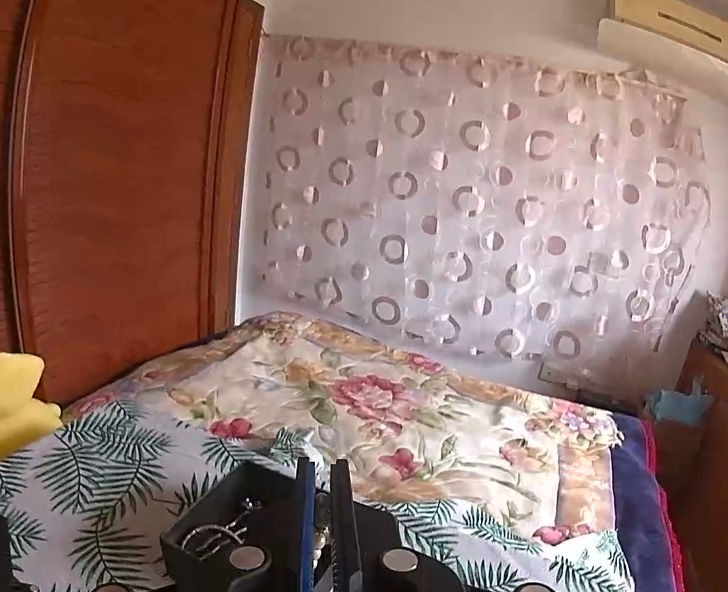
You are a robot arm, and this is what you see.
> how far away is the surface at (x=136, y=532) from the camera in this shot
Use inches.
12.7 inches
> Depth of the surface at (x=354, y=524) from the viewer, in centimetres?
8.6 centimetres
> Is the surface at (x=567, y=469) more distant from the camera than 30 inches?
yes
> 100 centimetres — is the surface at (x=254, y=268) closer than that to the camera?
no
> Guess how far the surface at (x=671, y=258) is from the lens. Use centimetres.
167.8 centimetres
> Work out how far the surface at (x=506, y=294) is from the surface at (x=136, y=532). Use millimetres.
1949 millimetres
